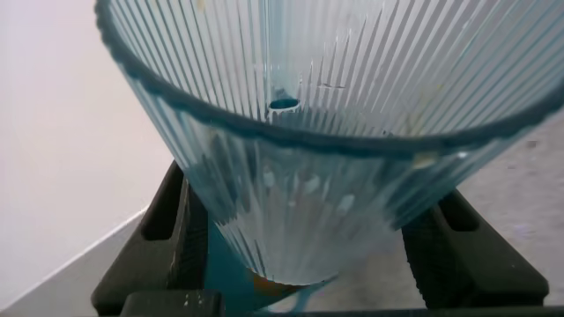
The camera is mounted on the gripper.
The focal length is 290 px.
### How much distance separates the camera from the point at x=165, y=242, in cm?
7.5 centimetres, roughly.

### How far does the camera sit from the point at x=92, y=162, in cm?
It's about 45.3 centimetres away.

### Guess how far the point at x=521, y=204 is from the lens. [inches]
About 9.6 inches.

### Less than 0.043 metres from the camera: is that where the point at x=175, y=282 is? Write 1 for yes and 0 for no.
0

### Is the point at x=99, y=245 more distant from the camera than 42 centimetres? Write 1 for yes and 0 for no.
1

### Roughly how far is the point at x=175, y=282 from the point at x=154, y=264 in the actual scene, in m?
It's about 0.007 metres.

